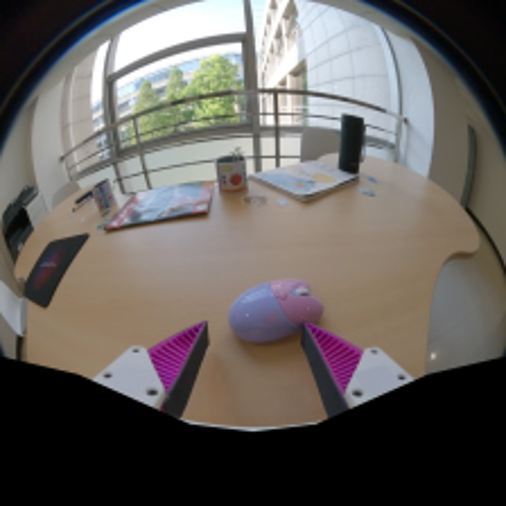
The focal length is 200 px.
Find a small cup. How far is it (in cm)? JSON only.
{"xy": [231, 170], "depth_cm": 41.5}
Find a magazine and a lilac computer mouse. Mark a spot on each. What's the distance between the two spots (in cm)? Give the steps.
Magazine: pixel (159, 206), depth ≈ 43.6 cm
Lilac computer mouse: pixel (272, 312), depth ≈ 18.1 cm
Difference in the image plane ≈ 30.0 cm
Depth difference = 43.6 − 18.1 = 25.5 cm
Total distance = √(difference in the image plane² + depth difference²) = √(30.0² + 25.5²) = 39.4 cm
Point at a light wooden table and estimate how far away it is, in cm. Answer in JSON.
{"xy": [249, 249], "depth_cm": 30.8}
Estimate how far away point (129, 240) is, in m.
0.347
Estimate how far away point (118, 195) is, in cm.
55.9
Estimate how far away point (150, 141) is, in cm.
149.2
